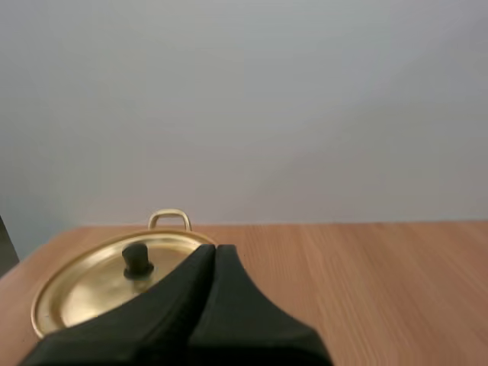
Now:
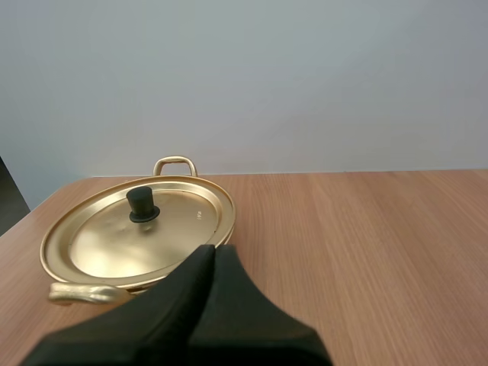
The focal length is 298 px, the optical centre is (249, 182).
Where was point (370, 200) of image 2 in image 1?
[359, 252]
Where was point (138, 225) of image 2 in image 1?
[132, 282]
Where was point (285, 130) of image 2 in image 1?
[276, 182]
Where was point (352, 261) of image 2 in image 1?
[343, 317]
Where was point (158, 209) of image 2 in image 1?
[152, 265]
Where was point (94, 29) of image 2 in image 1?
[100, 90]
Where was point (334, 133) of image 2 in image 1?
[323, 186]
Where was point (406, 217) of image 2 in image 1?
[394, 270]
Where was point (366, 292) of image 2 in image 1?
[357, 350]
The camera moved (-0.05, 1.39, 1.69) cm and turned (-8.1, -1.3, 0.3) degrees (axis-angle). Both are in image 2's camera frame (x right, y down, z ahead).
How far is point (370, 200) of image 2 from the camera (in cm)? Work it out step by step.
Match in image 1: (359, 252)
Lens distortion: small
Without the rotation = (359, 252) rotated by (8.1, 1.3, -0.3) degrees = (364, 209)
Parallax in y = 209 − 200 = 9 px, too small to triangulate
Estimated depth ≈ 41.4 cm
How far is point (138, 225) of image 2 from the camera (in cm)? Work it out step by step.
Match in image 1: (132, 282)
Lens distortion: small
Without the rotation = (132, 282) rotated by (8.1, 1.3, -0.3) degrees = (144, 237)
Parallax in y = 237 − 225 = 12 px
Pixels from centre = 237 − 182 = 55 px
Depth = (focal length × move down − pixels from centre × move ahead) / parallax = (298 × 1.39 − 55 × 1.69) / 12 = (414.22 − 92.95) / 12 = 321.27 / 12 = 26.8 cm
